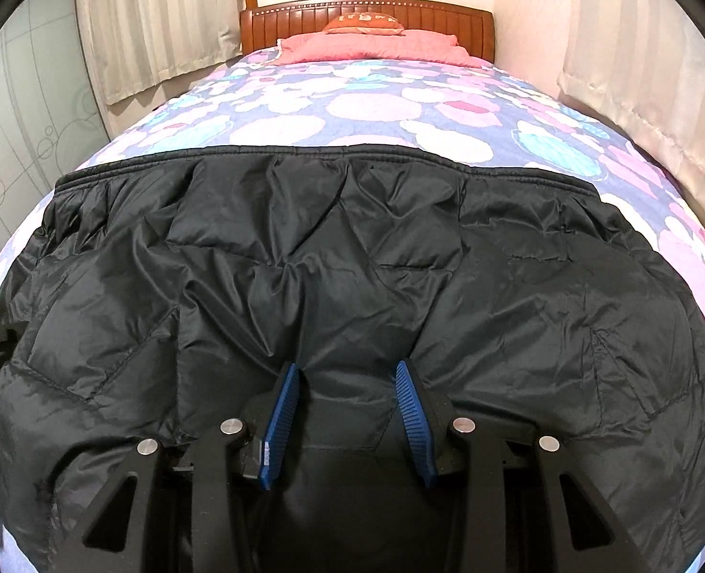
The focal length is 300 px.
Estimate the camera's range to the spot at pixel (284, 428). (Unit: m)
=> about 0.08 m
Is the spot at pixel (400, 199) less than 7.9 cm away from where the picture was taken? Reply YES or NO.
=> NO
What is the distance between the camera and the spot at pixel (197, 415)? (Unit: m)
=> about 0.10 m
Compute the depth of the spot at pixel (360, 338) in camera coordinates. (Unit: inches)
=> about 5 in
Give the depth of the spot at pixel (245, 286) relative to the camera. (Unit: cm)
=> about 14 cm
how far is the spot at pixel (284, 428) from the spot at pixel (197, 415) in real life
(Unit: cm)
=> about 5 cm
